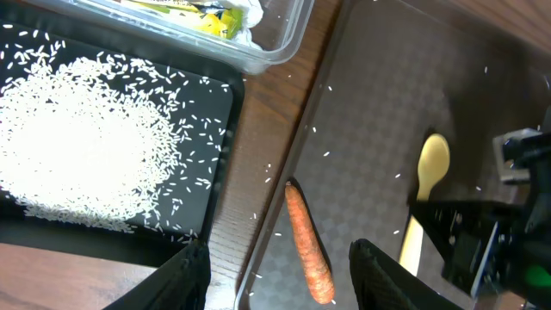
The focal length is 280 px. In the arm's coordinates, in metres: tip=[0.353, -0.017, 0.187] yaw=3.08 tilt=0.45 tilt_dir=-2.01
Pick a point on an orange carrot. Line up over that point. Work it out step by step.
Orange carrot: at (312, 261)
Where the gripper would land: (243, 180)
Offset right in the picture ≈ 0.068 m
Offset up in the picture ≈ -0.079 m
Picture right, in the arm's axes = (cos(yaw), sin(yaw)) = (cos(3.08), sin(3.08)) = (-0.998, 0.062)
Picture up, in the arm's axes = (-sin(yaw), cos(yaw)) = (-0.062, -0.998)
Move = offset right × picture right + offset up × picture up = 0.068 × (-0.998, 0.062) + (-0.079) × (-0.062, -0.998) = (-0.063, 0.083) m
Goal = tip + move = (0.353, -0.017) + (-0.063, 0.083) = (0.290, 0.066) m
Distance to move = √((-0.063)² + 0.083²) = 0.104 m
Lined up before moving (within 0.02 m)? 0.104 ≥ 0.02, so no
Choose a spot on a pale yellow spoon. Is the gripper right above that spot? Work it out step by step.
Pale yellow spoon: at (433, 166)
Where the gripper would land: (243, 180)
Offset right in the picture ≈ 0.215 m
Offset up in the picture ≈ 0.014 m
Picture right, in the arm's axes = (cos(yaw), sin(yaw)) = (cos(3.08), sin(3.08)) = (-0.998, 0.062)
Picture up, in the arm's axes = (-sin(yaw), cos(yaw)) = (-0.062, -0.998)
Move = offset right × picture right + offset up × picture up = 0.215 × (-0.998, 0.062) + 0.014 × (-0.062, -0.998) = (-0.215, -0.001) m
Goal = tip + move = (0.353, -0.017) + (-0.215, -0.001) = (0.138, -0.018) m
Distance to move = √((-0.215)² + (-0.001)²) = 0.215 m
Lined up (within 0.02 m)? 0.215 ≥ 0.02, so no
